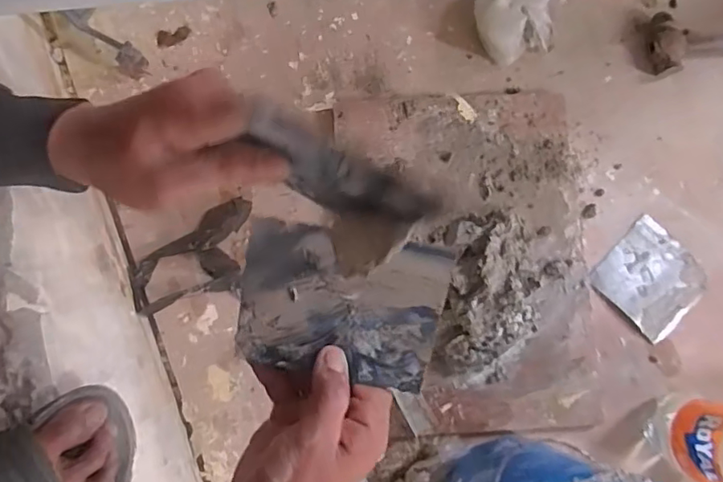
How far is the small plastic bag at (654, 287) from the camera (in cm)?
76.5
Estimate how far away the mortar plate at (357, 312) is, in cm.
34.9
